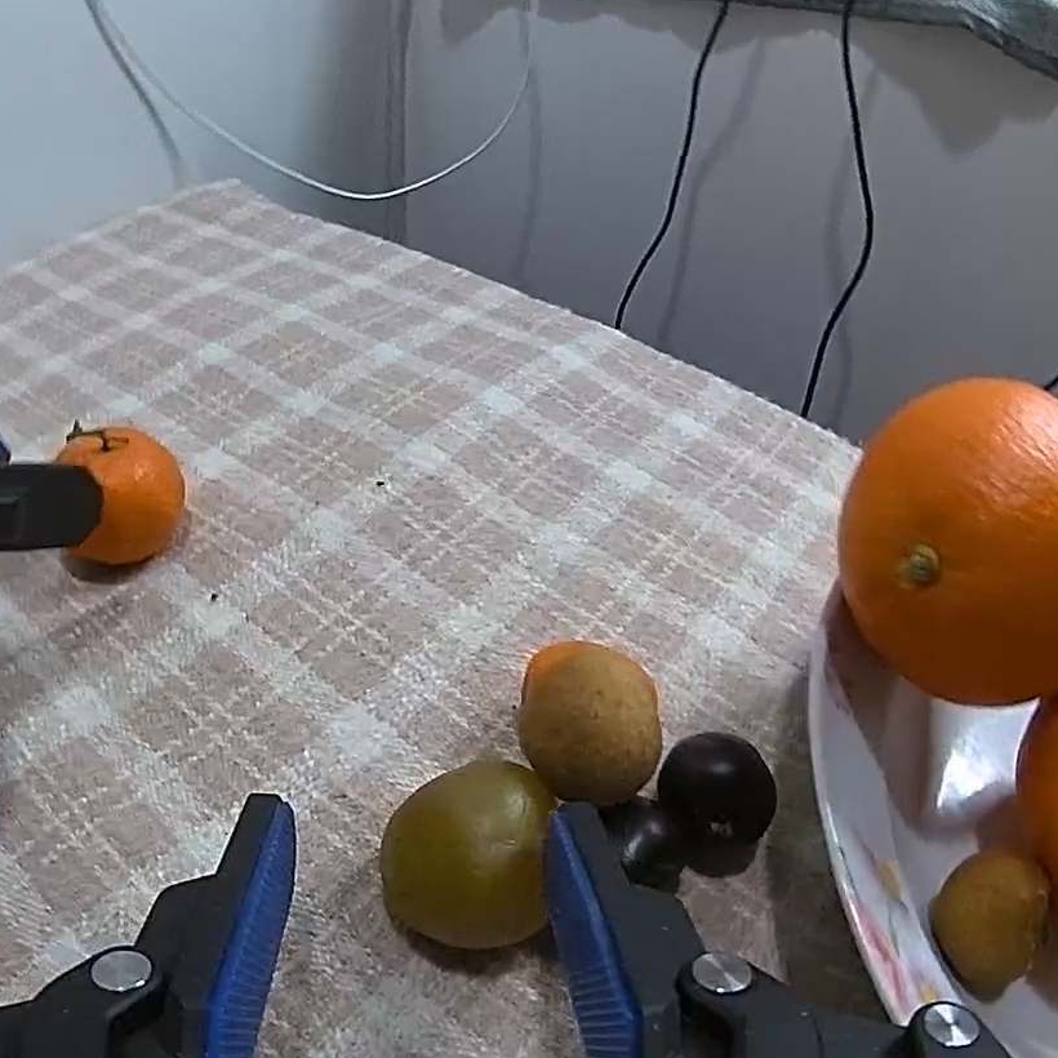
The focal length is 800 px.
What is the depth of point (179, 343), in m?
0.274
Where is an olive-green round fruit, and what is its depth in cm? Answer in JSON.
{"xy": [465, 850], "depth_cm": 12.6}
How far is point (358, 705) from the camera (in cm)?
17.4
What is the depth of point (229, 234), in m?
0.341
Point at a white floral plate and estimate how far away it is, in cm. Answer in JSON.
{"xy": [908, 774], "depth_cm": 14.8}
